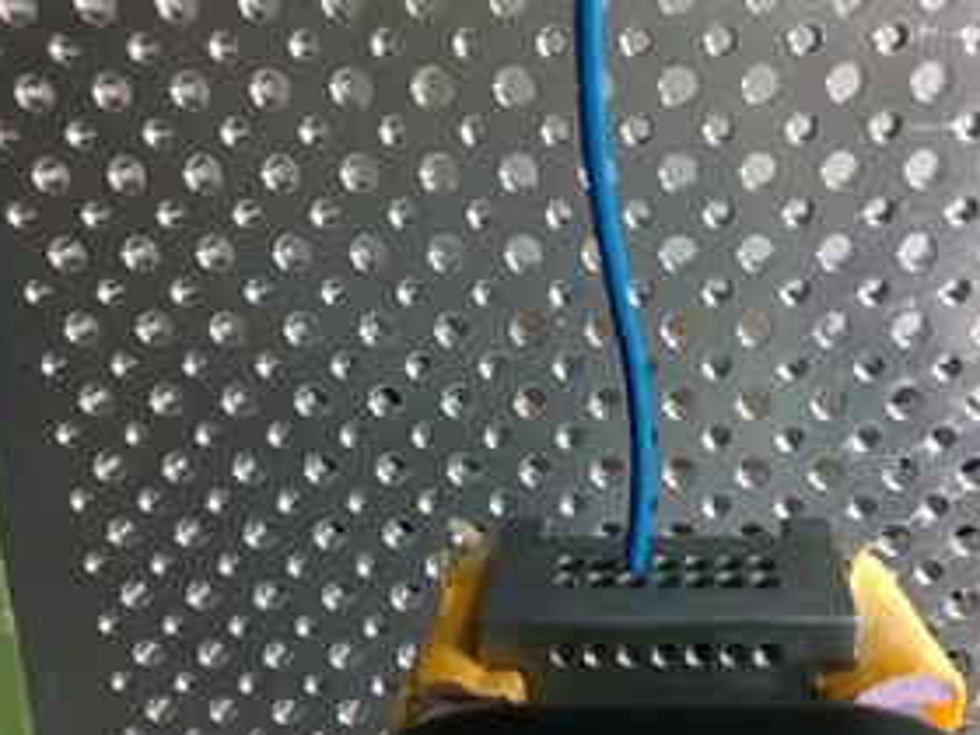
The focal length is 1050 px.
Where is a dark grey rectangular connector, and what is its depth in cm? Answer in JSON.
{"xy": [719, 628], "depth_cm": 11.6}
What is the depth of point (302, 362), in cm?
28.4
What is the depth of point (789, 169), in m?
0.260
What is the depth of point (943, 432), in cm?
28.6
